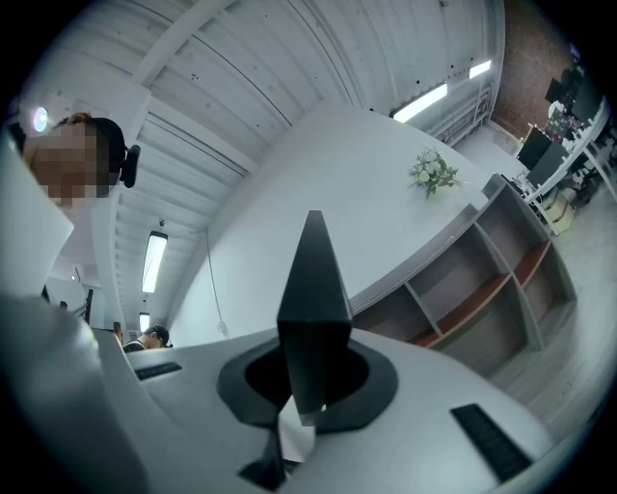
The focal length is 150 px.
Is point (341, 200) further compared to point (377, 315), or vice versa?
point (341, 200)

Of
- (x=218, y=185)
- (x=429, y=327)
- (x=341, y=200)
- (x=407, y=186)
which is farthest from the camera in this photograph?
(x=218, y=185)

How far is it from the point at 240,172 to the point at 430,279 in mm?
1840

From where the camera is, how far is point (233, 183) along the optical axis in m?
1.499

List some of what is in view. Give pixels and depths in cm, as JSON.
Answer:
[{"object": "flowering sprig", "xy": [431, 175], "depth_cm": 39.6}]

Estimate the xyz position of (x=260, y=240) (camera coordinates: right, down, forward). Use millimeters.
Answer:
(-353, -52, 1012)

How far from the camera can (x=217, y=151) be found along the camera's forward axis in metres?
1.148

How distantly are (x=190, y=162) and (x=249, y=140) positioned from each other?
2.081 feet

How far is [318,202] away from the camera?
0.820 meters

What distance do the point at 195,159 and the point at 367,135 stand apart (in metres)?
1.543

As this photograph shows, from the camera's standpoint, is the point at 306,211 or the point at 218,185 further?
the point at 218,185

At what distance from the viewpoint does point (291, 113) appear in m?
1.171

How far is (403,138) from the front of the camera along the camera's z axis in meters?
0.628

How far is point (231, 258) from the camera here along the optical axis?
3.827ft

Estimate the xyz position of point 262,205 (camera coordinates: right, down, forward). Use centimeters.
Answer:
(-38.0, -34.5, 111.2)

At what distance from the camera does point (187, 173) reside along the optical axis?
3.715 feet

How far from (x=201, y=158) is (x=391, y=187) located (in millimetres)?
1658

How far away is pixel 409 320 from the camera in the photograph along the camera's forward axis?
1.506ft
